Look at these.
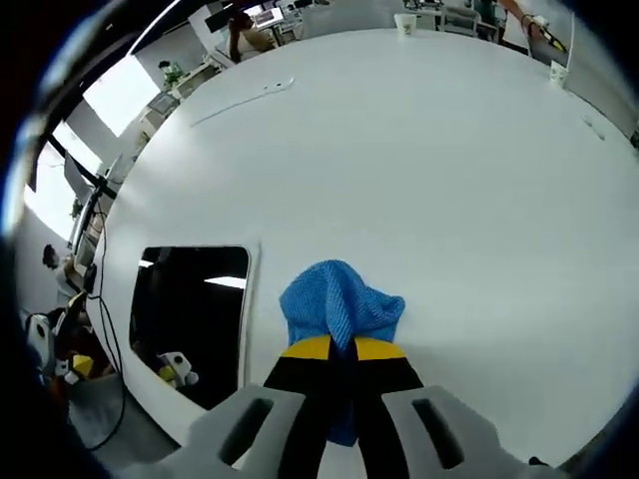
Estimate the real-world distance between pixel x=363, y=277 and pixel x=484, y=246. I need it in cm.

9.5 centimeters

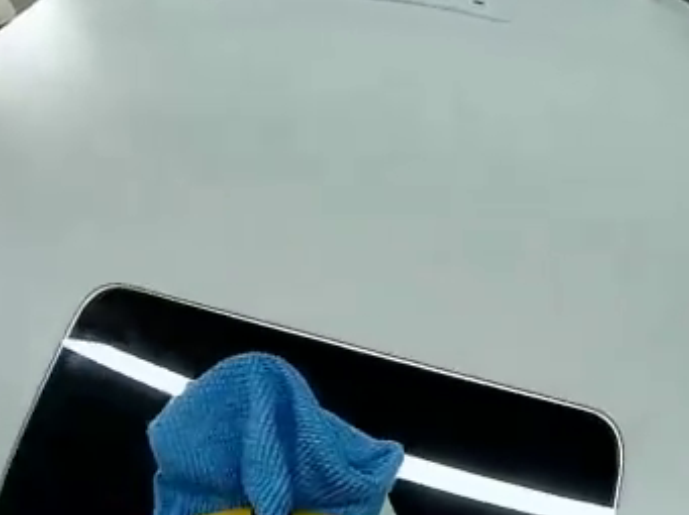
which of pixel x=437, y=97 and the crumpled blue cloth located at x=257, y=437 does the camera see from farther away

pixel x=437, y=97

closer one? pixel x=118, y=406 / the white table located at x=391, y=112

pixel x=118, y=406

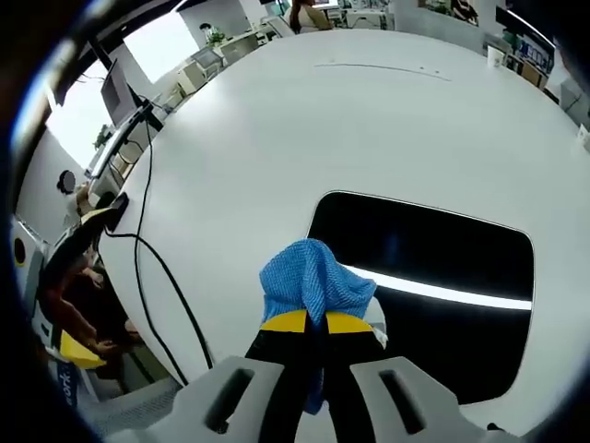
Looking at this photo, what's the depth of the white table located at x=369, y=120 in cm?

21.0 centimeters

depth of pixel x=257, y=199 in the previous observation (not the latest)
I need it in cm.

19.6 centimeters

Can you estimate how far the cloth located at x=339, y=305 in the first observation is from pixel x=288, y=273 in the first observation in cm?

5.9 centimeters

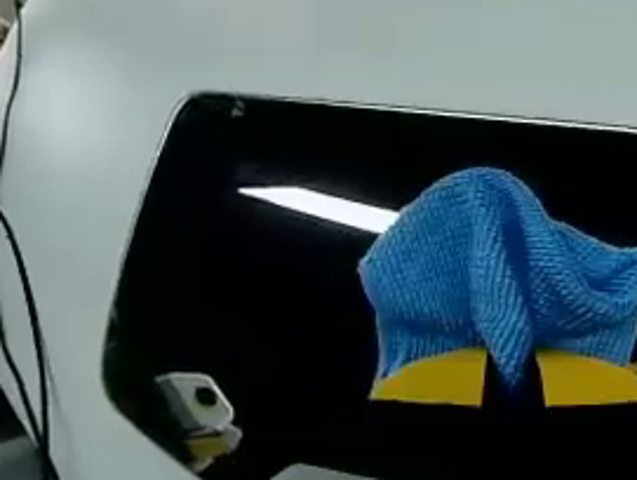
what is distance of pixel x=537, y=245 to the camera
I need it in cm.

10.3 centimeters

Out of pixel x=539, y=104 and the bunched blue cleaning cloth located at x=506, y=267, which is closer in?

the bunched blue cleaning cloth located at x=506, y=267

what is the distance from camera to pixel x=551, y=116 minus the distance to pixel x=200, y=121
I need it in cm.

-8.9 centimeters

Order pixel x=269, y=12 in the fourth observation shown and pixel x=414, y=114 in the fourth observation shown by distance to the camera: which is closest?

pixel x=414, y=114 in the fourth observation shown

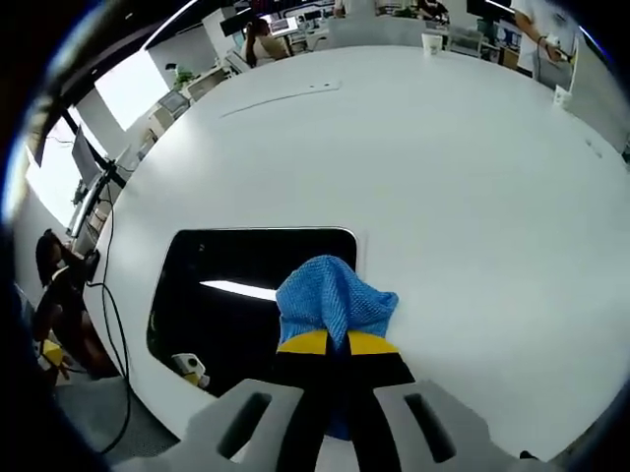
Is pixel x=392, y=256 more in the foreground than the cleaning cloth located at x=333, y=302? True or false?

false

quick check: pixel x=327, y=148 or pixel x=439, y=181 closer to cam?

pixel x=439, y=181

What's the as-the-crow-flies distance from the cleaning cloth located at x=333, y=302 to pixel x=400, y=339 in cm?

5.9 centimeters

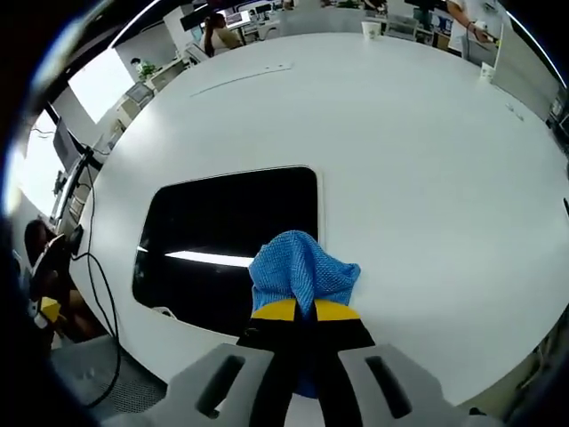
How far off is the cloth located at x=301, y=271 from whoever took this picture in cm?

10.7 centimeters

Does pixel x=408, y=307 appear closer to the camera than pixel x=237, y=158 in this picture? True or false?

true

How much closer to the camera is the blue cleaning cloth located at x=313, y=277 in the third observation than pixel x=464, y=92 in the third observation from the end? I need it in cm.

5.0 centimeters

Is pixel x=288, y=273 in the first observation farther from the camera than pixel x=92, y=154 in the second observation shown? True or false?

false

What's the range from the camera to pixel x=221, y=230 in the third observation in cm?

19.0 centimeters

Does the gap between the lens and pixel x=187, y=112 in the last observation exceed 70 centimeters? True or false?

false

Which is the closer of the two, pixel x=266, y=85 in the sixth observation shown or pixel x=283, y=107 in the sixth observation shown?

pixel x=283, y=107 in the sixth observation shown

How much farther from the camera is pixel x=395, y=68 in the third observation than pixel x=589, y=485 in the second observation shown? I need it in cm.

15.0 centimeters

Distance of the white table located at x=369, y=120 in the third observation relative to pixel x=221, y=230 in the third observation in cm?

21.7 centimeters

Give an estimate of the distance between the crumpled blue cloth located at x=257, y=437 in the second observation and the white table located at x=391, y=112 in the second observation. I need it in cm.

19.3 centimeters

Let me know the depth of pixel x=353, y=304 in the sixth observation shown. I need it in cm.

12.6 centimeters

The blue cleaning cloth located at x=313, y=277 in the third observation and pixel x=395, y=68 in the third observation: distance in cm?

43.0 centimeters

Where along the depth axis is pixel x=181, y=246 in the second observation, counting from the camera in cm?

18.0 centimeters

